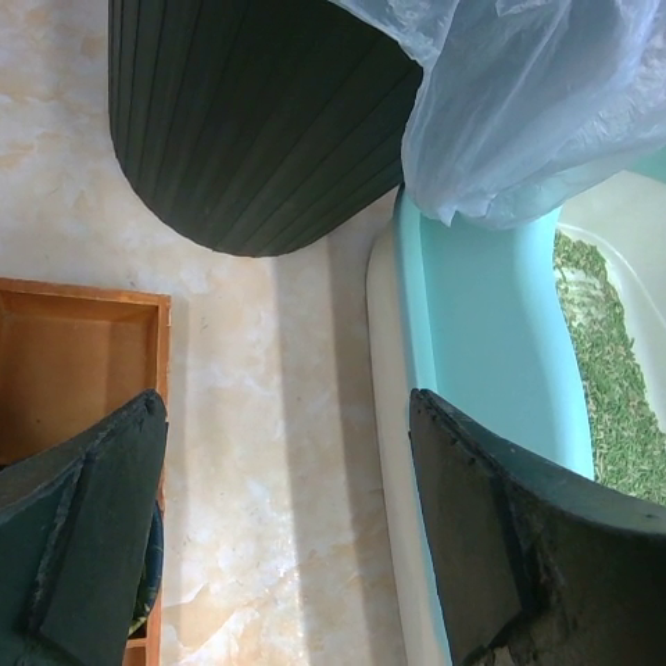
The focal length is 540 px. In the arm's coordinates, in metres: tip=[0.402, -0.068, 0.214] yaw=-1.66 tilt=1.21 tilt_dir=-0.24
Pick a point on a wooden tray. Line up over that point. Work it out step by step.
Wooden tray: pixel (70, 353)
Going straight down, the gripper lands at: (176, 460)
Offset right in the picture ≈ -0.066 m
Offset up in the picture ≈ 0.057 m
Picture right, in the arm's axes = (cos(yaw), sin(yaw)) = (cos(-1.66), sin(-1.66)) = (-0.089, -0.996)
Picture up, in the arm's axes = (-sin(yaw), cos(yaw)) = (0.996, -0.089)
Move = offset right * picture right + offset up * picture up = -0.066 * (-0.089, -0.996) + 0.057 * (0.996, -0.089) = (0.063, 0.061) m
Target = tip + move = (0.402, -0.068) + (0.063, 0.061) = (0.465, -0.007) m
Length of the move = sqrt(0.063^2 + 0.061^2) = 0.088 m
Already lined up (within 0.02 m)? 0.088 >= 0.02, so no
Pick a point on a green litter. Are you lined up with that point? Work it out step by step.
Green litter: pixel (630, 457)
Going straight down, the gripper lands at: (176, 460)
Offset right in the picture ≈ 0.360 m
Offset up in the picture ≈ 0.010 m
Picture right, in the arm's axes = (cos(yaw), sin(yaw)) = (cos(-1.66), sin(-1.66)) = (-0.089, -0.996)
Picture up, in the arm's axes = (-sin(yaw), cos(yaw)) = (0.996, -0.089)
Move = offset right * picture right + offset up * picture up = 0.360 * (-0.089, -0.996) + 0.010 * (0.996, -0.089) = (-0.022, -0.359) m
Target = tip + move = (0.402, -0.068) + (-0.022, -0.359) = (0.380, -0.427) m
Length of the move = sqrt((-0.022)^2 + (-0.359)^2) = 0.360 m
Lined up (within 0.02 m)? 0.360 >= 0.02, so no
